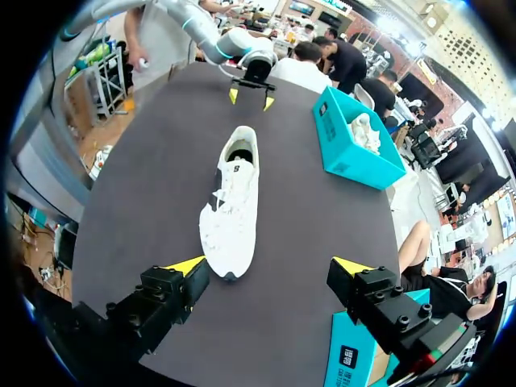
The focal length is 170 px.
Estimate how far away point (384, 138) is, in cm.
57.6
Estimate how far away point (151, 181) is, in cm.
32.2
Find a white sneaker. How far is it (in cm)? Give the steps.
Location: (230, 201)
Edge pixels: (208, 201), (257, 204)
Span in pixels = √((257 − 208)² + (204 − 201)²) = 49 px
Real span ≈ 9.0 cm
Distance = focal length × real span ÷ span in pixels = 170 × 9.0 ÷ 49 = 31.2 cm
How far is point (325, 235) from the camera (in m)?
0.41
